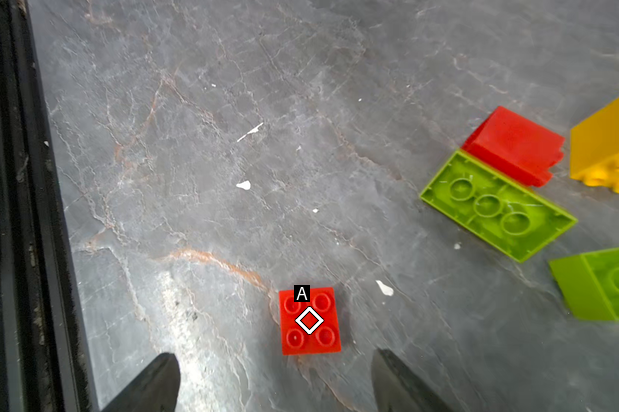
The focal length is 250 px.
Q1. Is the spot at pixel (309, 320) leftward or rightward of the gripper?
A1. right

